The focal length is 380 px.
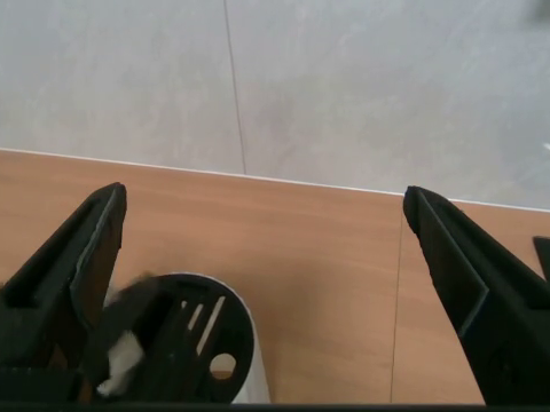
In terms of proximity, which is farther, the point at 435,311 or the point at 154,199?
the point at 154,199

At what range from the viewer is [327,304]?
1.863 feet

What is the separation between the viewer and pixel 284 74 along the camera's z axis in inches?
25.36

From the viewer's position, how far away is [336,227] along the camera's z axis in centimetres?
69.4

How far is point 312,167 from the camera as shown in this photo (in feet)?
2.462

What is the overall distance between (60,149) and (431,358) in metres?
0.942

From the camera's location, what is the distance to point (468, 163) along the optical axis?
0.660 m

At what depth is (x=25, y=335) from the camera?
6.6cm

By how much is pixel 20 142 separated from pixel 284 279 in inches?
33.46

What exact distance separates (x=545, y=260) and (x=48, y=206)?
38.14 inches

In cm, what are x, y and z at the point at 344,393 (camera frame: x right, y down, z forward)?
(8.4, 23.3, 47.0)

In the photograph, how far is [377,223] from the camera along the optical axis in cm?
68.6

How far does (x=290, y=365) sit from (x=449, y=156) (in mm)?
436

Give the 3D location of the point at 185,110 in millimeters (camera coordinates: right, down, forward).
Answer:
(-185, -195, 743)

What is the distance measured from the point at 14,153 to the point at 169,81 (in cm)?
59.0

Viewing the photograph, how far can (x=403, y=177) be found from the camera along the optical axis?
70.8 centimetres

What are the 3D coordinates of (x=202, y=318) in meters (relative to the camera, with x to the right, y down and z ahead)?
(-0.062, 0.095, 0.310)

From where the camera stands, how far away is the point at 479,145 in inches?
25.03

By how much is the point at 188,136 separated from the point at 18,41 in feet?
1.385

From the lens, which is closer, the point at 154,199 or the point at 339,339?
the point at 339,339
